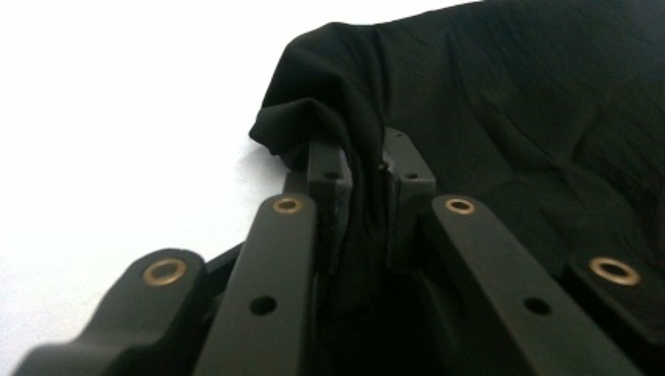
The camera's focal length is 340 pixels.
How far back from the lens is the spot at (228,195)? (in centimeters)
10.5 cm from the camera.
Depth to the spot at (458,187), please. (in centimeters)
10.2 cm.
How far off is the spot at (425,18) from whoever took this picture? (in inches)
Depth: 5.3 in.
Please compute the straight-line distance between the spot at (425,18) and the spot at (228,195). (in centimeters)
Straight line: 10.2 cm.
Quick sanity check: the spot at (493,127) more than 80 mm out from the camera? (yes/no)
Yes.
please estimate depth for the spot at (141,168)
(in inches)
Somewhere near 4.1 in.
